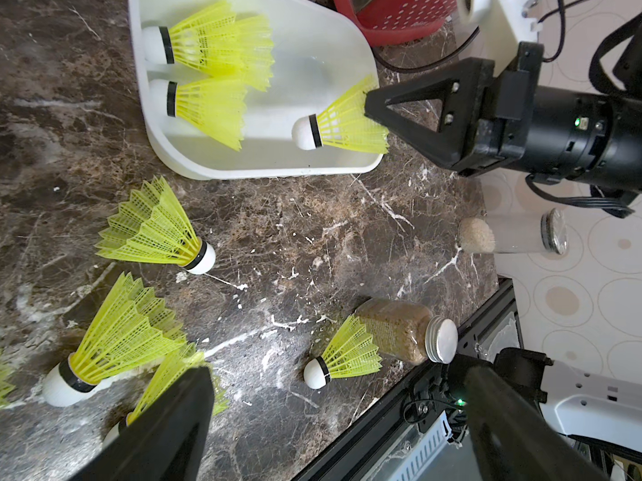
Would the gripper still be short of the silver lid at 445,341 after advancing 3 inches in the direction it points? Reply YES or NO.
YES
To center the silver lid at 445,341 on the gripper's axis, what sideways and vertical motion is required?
4.4 inches to the right and 6.5 inches down
